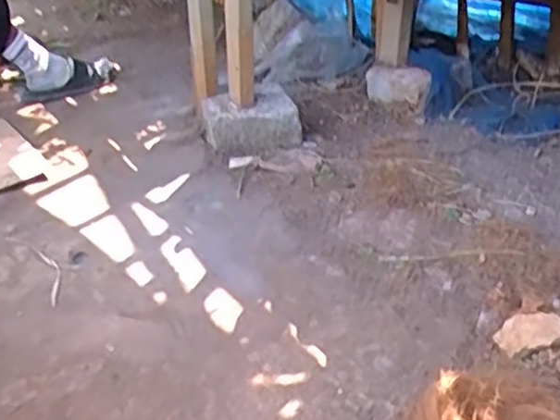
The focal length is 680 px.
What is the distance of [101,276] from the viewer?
1.14 meters

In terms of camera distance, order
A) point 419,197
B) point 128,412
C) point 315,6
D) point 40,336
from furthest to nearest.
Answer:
point 315,6, point 419,197, point 40,336, point 128,412

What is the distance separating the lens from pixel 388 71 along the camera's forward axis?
1.67 metres

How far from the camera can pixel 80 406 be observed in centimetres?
91.2

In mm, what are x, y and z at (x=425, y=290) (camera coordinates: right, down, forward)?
(227, 126, 1052)

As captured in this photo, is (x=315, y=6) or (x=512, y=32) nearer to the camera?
(x=512, y=32)

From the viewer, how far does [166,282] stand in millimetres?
1126

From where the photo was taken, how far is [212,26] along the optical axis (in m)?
1.54

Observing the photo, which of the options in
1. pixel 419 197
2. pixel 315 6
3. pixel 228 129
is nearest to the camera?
pixel 419 197

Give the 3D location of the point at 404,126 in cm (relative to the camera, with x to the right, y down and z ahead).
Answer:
(29.2, -19.6, 157.6)

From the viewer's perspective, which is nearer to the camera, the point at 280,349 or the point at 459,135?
the point at 280,349

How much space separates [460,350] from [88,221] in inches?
29.57

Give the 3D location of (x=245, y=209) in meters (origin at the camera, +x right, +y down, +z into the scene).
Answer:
(-0.066, -0.001, 1.300)

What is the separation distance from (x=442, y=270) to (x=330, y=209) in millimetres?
285

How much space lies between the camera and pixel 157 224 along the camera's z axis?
4.154ft

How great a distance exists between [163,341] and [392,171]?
58.5 centimetres

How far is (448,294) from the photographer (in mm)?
1039

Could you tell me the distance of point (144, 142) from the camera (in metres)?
1.58

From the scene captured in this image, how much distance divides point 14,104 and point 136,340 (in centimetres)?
108.3

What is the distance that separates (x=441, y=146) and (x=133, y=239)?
26.01 inches

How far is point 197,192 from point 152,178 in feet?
0.41

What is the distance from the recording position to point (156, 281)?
3.709 ft

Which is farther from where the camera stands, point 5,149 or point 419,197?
point 5,149
